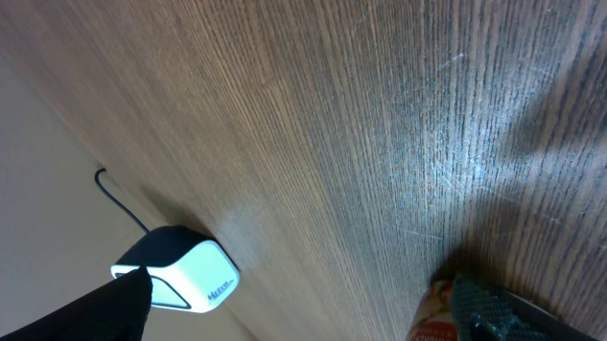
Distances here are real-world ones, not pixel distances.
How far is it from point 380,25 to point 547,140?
5.9 centimetres

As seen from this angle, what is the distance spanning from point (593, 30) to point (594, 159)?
0.04m

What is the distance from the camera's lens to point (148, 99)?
21.1cm

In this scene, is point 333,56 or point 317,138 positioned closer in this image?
point 333,56

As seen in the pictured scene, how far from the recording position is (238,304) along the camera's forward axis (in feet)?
1.79

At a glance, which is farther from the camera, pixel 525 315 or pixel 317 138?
pixel 317 138

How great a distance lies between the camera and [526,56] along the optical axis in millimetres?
79

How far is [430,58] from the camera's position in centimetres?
9.2

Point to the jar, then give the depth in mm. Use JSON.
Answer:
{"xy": [439, 316], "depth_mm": 141}

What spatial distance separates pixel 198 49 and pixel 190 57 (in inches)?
0.40

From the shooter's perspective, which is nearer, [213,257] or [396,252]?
[396,252]

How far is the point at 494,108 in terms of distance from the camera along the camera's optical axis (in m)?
0.09

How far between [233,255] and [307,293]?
0.333ft

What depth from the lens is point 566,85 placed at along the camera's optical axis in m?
0.08

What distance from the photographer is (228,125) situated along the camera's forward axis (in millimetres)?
177

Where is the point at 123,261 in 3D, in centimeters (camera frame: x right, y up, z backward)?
(-20.4, -10.3, -34.7)

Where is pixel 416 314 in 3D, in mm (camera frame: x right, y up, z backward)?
(57, -73, -157)

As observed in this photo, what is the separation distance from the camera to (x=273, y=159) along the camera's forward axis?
0.572ft

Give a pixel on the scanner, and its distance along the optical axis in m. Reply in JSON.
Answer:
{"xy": [178, 272], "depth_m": 0.320}
